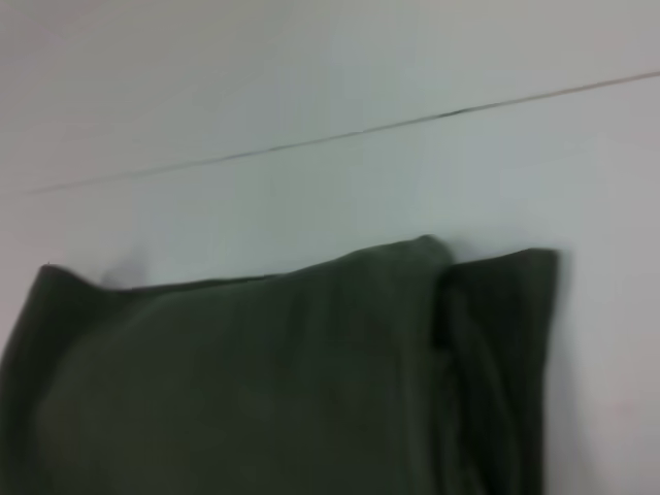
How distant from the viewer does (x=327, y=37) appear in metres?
0.39

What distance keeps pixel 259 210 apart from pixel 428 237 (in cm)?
10.2

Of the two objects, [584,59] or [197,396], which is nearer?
[197,396]

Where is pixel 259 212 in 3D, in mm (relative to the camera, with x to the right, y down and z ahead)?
(-42, -20, 340)

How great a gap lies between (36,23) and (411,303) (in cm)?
52.1

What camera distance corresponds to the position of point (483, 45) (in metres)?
0.33

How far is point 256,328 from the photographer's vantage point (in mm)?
252

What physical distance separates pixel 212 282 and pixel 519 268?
0.16m

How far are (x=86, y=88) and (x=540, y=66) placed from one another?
0.34 metres

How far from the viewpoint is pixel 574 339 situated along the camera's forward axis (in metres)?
0.24

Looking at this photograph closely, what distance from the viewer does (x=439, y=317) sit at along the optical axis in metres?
0.23

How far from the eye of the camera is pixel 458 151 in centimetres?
30.2

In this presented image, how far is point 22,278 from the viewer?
402mm

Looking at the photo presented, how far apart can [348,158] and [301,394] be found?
14.6 centimetres

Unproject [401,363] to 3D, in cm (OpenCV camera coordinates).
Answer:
(2.3, 3.9, 21.7)

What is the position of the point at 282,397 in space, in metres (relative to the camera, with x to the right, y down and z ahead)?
(-0.020, 0.054, 0.230)

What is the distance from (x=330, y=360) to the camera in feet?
0.75

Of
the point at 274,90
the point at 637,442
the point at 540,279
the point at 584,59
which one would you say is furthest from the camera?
the point at 274,90

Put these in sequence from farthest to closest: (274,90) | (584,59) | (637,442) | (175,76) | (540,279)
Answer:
(175,76)
(274,90)
(584,59)
(540,279)
(637,442)

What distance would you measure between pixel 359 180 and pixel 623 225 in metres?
0.13

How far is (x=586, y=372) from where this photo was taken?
0.23 meters

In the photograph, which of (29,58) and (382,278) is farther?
(29,58)

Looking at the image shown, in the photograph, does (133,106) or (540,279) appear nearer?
(540,279)
